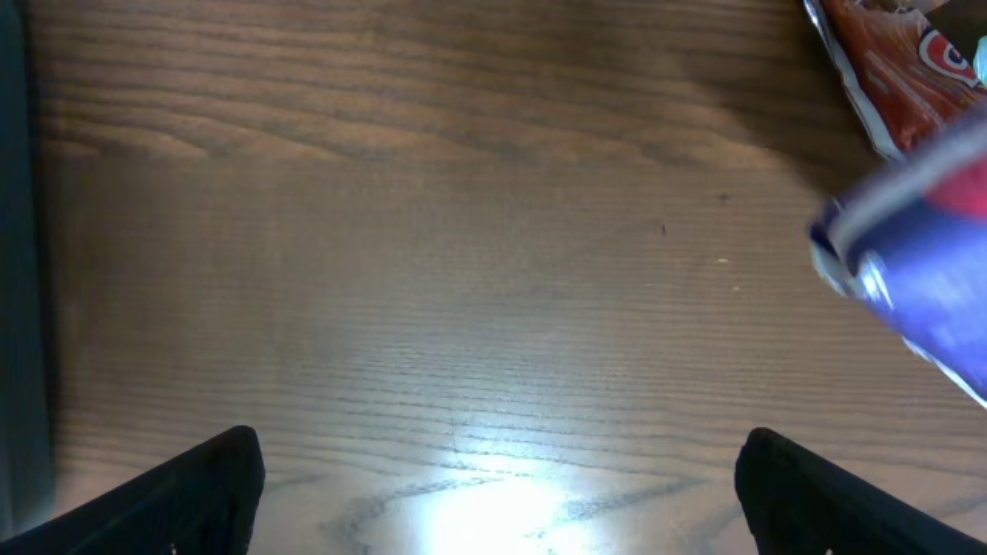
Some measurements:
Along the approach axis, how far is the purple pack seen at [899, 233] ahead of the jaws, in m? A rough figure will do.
Approx. 0.04 metres
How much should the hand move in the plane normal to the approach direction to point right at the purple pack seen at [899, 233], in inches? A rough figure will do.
Right by 4 inches / up by 1 inch
